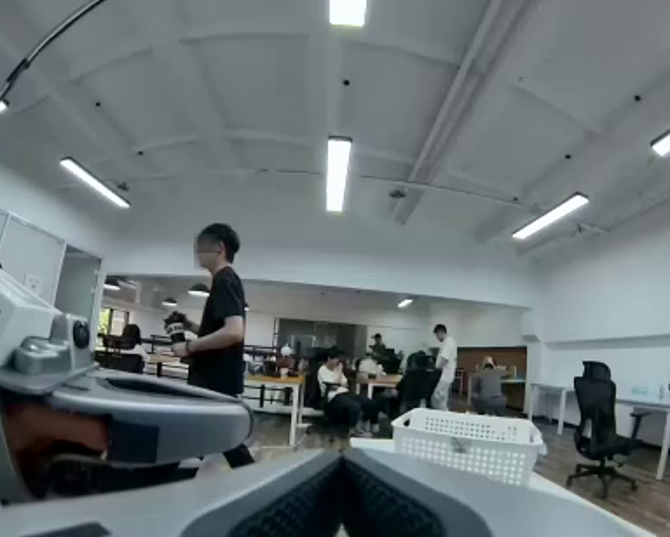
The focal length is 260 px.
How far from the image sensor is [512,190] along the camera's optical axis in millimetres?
3558

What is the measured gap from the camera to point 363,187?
429.0cm

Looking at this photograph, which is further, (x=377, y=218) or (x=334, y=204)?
(x=377, y=218)

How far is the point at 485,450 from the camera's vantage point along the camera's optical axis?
1.450 ft

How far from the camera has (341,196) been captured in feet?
10.101

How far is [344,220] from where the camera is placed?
15.834 ft

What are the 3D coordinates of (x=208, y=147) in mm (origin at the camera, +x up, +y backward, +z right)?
(1870, -3705, -1874)

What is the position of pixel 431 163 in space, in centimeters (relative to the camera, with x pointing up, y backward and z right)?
(146.0, -343.7, 129.1)

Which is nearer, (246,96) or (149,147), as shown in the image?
(246,96)

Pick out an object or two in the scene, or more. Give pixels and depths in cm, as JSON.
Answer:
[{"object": "basket", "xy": [471, 441], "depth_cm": 46.3}]

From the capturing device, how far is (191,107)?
3.000 meters

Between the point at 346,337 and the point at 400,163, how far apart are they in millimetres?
3671

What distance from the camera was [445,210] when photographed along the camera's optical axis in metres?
4.430

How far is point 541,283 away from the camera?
451.9 centimetres

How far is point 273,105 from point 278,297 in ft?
12.532

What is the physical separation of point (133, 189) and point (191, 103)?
2646 mm

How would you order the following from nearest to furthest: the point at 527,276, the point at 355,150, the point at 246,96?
the point at 246,96, the point at 355,150, the point at 527,276

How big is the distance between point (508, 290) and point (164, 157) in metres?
6.605
